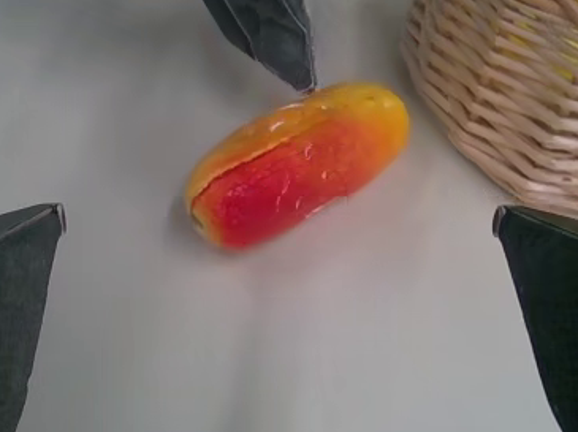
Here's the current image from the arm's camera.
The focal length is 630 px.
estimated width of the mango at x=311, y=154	41 mm
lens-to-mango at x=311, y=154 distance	235 mm
